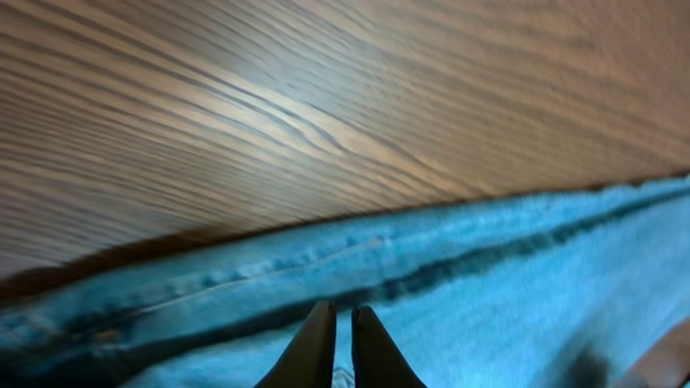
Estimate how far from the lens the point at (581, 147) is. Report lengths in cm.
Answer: 26.1 cm
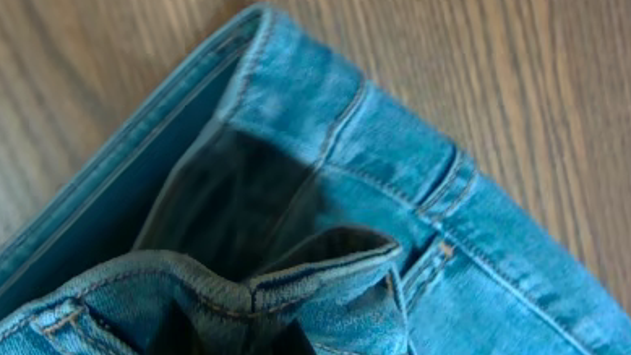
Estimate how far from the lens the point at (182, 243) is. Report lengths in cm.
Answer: 16.4 cm
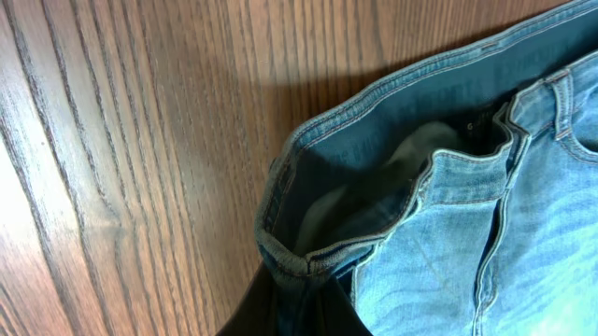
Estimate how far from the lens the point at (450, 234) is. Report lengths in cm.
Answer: 21.0 cm
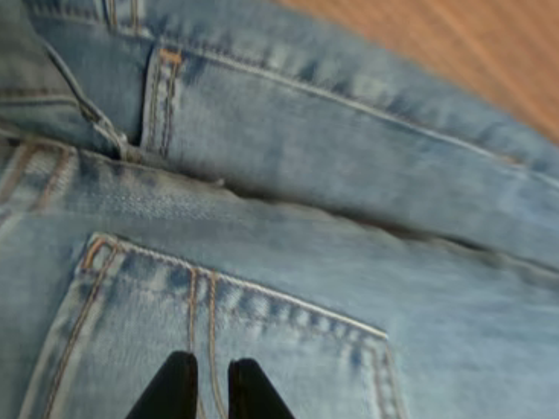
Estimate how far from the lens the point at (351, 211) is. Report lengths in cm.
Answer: 19.5 cm
